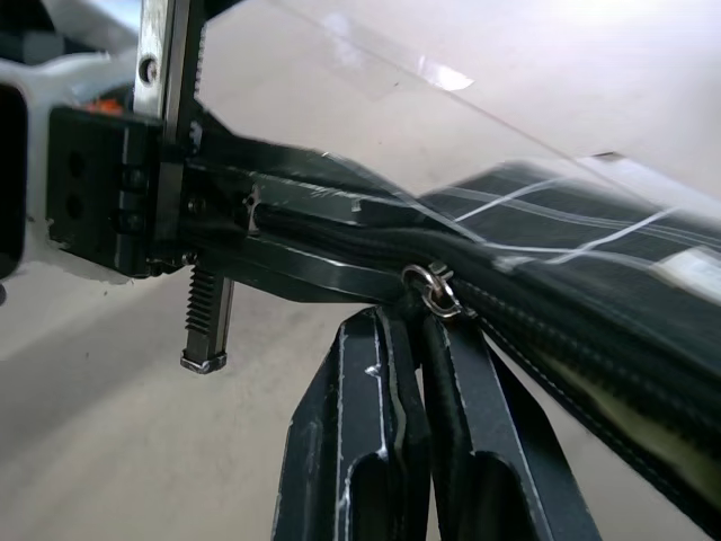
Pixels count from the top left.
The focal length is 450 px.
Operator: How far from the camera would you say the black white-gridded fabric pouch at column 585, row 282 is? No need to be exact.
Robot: Approx. 71mm
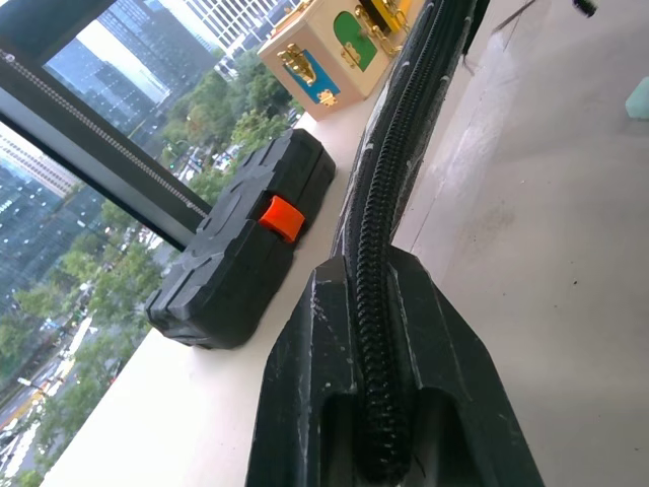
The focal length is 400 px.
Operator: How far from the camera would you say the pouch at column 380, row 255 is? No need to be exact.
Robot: Approx. 76mm
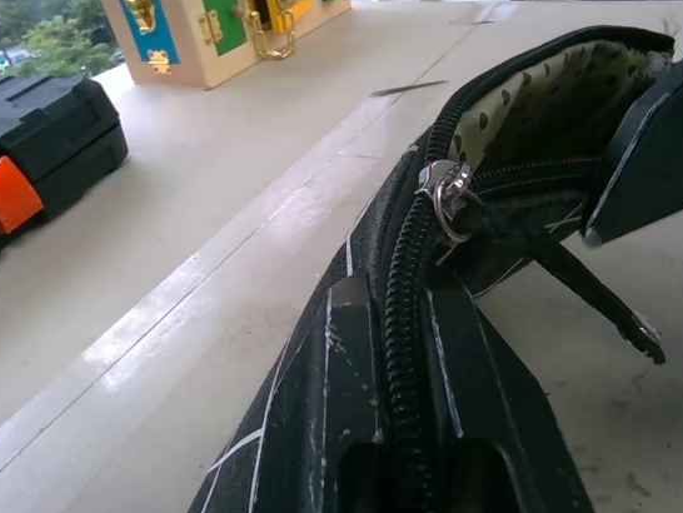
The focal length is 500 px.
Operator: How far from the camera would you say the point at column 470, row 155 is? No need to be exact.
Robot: Approx. 113mm
